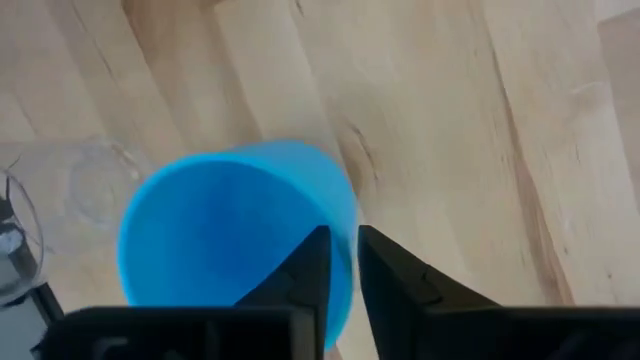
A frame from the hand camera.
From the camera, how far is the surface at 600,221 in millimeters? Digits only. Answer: 174
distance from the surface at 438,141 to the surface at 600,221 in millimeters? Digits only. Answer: 98
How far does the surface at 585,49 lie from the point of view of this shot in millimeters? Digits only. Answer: 161
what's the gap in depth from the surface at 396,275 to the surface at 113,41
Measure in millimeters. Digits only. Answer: 125
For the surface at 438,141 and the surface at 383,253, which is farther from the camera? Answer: surface at 438,141
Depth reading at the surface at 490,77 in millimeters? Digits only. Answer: 169
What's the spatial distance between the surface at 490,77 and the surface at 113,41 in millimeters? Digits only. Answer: 219
